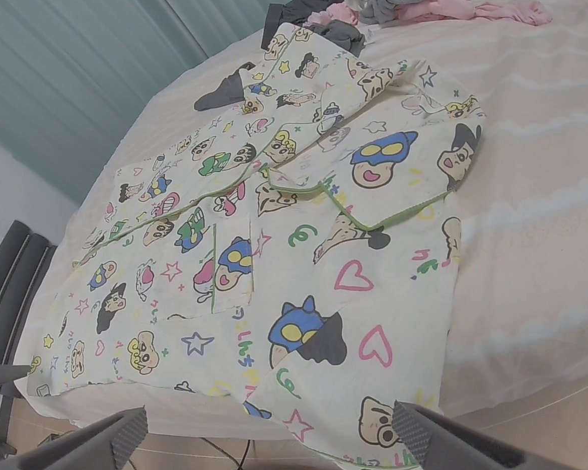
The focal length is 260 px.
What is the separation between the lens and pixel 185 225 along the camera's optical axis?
27.9 cm

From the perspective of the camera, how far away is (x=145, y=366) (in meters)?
0.189

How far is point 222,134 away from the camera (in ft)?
1.328

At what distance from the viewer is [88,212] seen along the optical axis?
56.3 cm

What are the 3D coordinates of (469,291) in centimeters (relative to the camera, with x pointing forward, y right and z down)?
(13.6, 10.3, 2.9)

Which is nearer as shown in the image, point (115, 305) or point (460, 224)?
point (460, 224)

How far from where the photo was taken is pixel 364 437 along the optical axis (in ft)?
0.409

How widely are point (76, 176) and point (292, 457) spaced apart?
240.3 cm

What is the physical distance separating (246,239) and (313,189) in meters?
0.070

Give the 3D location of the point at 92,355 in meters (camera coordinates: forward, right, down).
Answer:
(0.223, -0.230, 0.131)

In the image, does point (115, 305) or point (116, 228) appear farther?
point (116, 228)

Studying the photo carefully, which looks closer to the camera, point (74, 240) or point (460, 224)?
point (460, 224)

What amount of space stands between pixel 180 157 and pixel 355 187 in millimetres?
358

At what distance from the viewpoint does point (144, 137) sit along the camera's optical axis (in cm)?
71.2

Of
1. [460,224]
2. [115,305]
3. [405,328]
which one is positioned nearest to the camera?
[405,328]

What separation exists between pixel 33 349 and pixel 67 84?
1.795m

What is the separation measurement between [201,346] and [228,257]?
0.259ft

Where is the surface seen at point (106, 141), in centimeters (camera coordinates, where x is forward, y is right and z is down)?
(159.3, -132.5, -73.6)

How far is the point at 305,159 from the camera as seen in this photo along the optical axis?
27.0 centimetres

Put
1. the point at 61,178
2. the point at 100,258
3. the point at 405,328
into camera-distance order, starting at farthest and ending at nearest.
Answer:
the point at 61,178 > the point at 100,258 > the point at 405,328

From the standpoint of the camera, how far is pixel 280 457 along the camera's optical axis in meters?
0.440

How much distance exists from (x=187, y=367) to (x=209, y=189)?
0.197 metres

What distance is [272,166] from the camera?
0.276 meters
